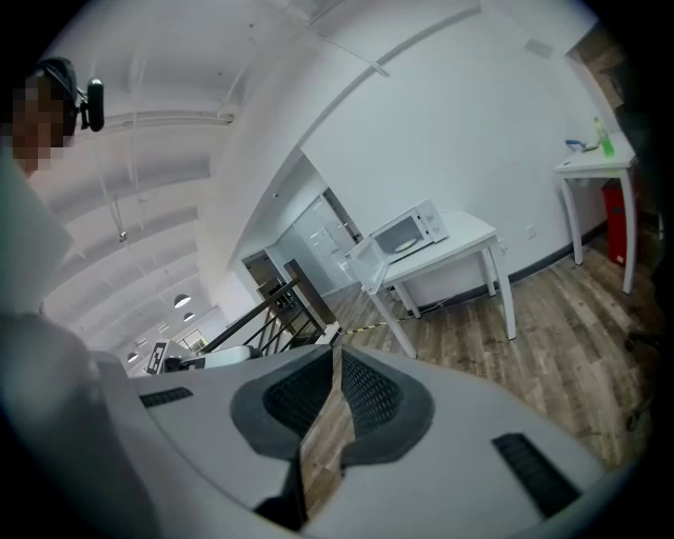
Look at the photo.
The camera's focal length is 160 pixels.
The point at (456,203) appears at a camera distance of 100.2 cm.
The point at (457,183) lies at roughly 93.4 cm from the camera.
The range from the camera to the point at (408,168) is 106.5 cm.
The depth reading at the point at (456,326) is 111.1 cm.
